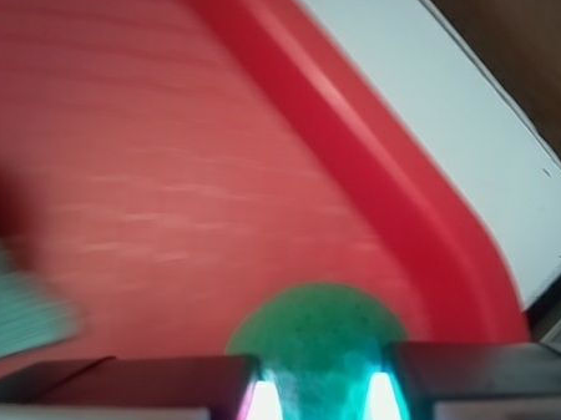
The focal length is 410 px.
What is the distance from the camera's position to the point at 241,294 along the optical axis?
9.6 centimetres

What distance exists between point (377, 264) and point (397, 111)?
44 millimetres

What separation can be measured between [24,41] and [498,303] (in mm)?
131

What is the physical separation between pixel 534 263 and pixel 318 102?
75mm

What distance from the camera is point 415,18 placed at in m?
0.12

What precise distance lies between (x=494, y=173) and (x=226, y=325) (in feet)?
0.28

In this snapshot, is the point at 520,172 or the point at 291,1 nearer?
the point at 291,1

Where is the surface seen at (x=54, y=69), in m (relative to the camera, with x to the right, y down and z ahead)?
(-0.056, -0.035, 0.104)

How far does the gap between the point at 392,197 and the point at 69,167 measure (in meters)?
0.08

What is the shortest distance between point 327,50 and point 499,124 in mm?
60

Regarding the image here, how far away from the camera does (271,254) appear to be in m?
0.10

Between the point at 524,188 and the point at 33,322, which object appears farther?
the point at 524,188

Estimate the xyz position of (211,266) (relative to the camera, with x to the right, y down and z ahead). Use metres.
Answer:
(-0.016, 0.013, 0.097)

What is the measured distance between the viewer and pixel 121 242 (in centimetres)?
9.6

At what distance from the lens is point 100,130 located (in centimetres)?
10.1

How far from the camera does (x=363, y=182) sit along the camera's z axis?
96mm

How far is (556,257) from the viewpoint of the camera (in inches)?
4.35

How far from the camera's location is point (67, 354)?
0.294ft

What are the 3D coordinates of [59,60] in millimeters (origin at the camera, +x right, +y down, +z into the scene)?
(-55, -38, 104)

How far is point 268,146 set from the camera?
0.341 feet
